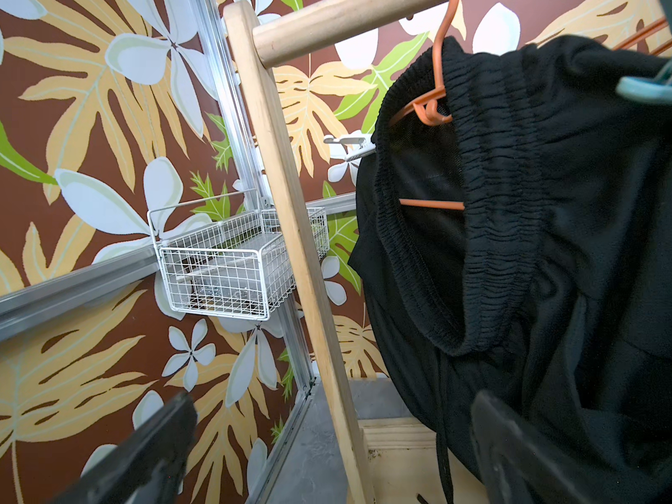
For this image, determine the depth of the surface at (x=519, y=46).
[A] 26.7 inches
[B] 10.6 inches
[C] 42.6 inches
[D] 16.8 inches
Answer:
[D] 16.8 inches
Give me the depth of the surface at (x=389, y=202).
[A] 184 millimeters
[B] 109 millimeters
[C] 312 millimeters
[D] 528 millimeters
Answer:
[C] 312 millimeters
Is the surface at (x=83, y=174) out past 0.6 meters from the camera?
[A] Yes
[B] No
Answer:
[B] No
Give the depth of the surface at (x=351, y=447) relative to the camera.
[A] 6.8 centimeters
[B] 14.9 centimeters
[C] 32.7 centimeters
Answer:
[C] 32.7 centimeters
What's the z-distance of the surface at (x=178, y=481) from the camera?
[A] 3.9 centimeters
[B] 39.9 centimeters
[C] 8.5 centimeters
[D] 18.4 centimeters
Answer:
[C] 8.5 centimeters
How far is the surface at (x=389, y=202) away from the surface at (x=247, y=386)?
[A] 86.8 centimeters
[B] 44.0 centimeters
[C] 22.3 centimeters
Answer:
[B] 44.0 centimeters
